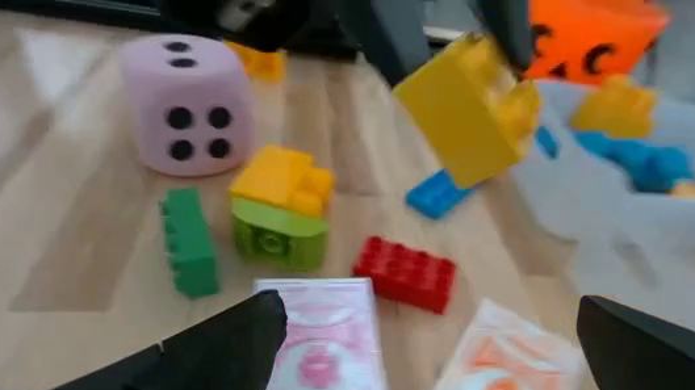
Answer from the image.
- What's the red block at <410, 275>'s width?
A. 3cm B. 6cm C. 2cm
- A. 3cm
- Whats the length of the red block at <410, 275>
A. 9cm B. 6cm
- B. 6cm
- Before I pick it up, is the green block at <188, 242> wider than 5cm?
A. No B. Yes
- A. No
